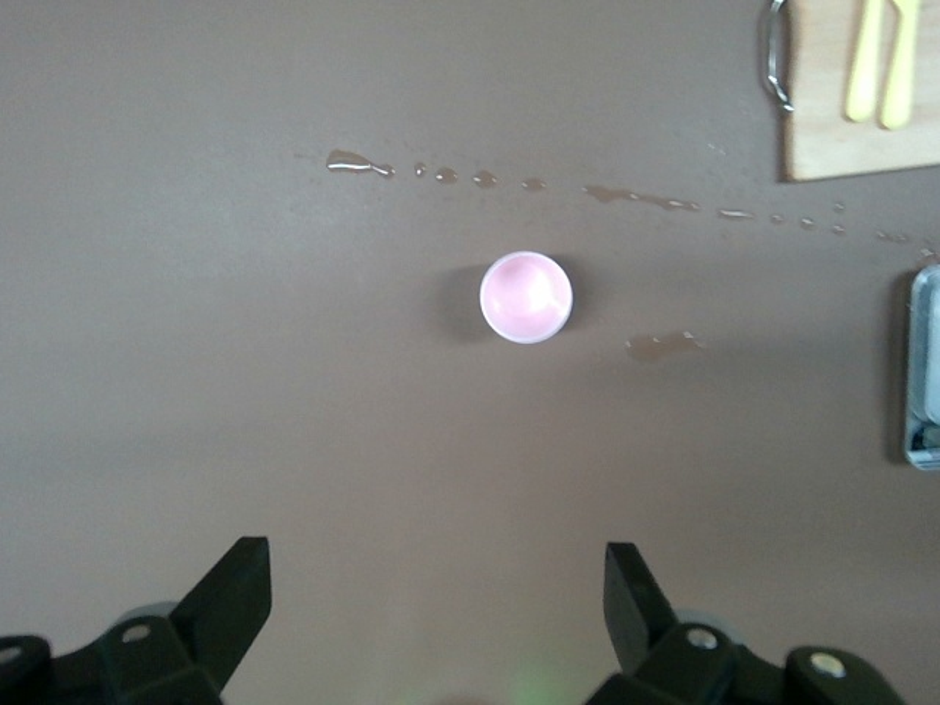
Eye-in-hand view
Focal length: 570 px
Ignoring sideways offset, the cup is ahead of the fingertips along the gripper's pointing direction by 377 millimeters.
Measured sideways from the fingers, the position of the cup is 58 millimeters right.
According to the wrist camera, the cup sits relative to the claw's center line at 87 millimeters up.
